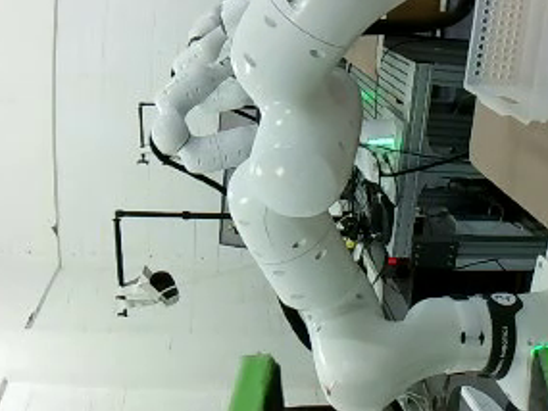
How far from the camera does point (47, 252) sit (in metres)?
5.34

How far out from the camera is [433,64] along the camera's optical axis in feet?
6.46

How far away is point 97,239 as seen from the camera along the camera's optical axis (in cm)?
537.9

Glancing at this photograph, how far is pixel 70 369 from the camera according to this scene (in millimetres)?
4179

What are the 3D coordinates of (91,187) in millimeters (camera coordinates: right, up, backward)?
(-1401, 137, -5231)

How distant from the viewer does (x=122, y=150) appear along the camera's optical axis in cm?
518.2

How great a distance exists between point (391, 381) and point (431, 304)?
0.447 ft

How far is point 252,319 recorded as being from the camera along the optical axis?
16.275 ft

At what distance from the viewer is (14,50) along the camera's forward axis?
482.9 centimetres

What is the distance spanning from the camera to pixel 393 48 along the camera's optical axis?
2.19 meters

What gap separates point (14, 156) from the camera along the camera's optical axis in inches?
199.95

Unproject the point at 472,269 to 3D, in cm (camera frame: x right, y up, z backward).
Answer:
(67.6, -22.3, -232.5)

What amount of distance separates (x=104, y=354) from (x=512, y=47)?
3969 millimetres

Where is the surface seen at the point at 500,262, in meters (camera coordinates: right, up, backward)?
(0.785, -0.199, -2.335)

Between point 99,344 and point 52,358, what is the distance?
0.34m

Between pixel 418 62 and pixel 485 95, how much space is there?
1.20 meters
